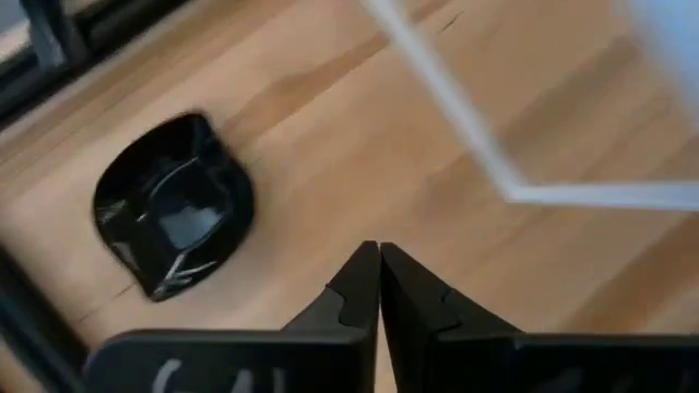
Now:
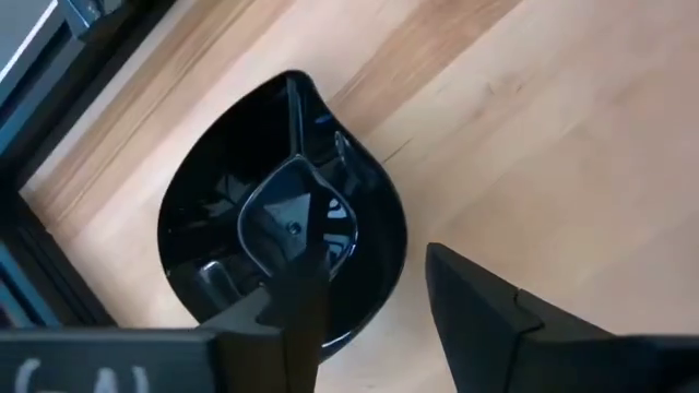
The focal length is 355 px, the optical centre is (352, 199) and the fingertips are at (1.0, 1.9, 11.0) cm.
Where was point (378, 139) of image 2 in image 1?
[244, 155]
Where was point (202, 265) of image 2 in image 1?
[137, 216]
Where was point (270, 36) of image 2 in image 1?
[182, 88]
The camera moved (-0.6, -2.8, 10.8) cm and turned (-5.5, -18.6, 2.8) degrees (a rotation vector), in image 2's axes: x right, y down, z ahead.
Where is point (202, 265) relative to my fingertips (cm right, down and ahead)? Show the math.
Same point in image 1: (137, 216)
Lens distortion: small
With the camera's turn undone = (137, 216) rotated by (5.5, 18.6, -2.8) degrees = (273, 188)
Disparity in y = 188 - 265 = -77 px
Pixels from centre = 188 - 199 = -11 px
Depth = (focal length × move down - pixels from centre × move ahead) / disparity = (355 × (-2.8) - (-11) × 10.8) / (-77) = (-994 - (-118.8)) / (-77) = -875.2 / (-77) = 11.4 cm
Right of the camera = (x - centre x) × depth / focal length = (202 - 352) × 11.4 / 355 = -4.8 cm
Down from the camera = (y - centre y) × depth / focal length = (265 - 199) × 11.4 / 355 = 2.1 cm
Offset = (right, down, depth) - fingertips = (-4.8, 2.1, 11.4) - (1.0, 1.9, 11.0) = (-5.8, 0.2, 0.4) cm
Would the fingertips close on that exact spot? no
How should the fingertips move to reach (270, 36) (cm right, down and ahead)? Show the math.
Same point in image 1: (182, 88)
Lens distortion: small
With the camera's turn undone = (182, 88) rotated by (5.5, 18.6, -2.8) degrees = (300, 67)
Disparity in y = 67 - 36 = 31 px
Pixels from centre = 67 - 199 = -132 px
Depth = (focal length × move down - pixels from centre × move ahead) / disparity = (355 × (-2.8) - (-132) × 10.8) / 31 = (-994 - (-1425.6)) / 31 = 431.6 / 31 = 13.9 cm
Right of the camera = (x - centre x) × depth / focal length = (270 - 352) × 13.9 / 355 = -3.2 cm
Down from the camera = (y - centre y) × depth / focal length = (36 - 199) × 13.9 / 355 = -6.4 cm
Offset = (right, down, depth) - fingertips = (-3.2, -6.4, 13.9) - (1.0, 1.9, 11.0) = (-4.2, -8.3, 2.9) cm
Would the fingertips close on that exact spot? no
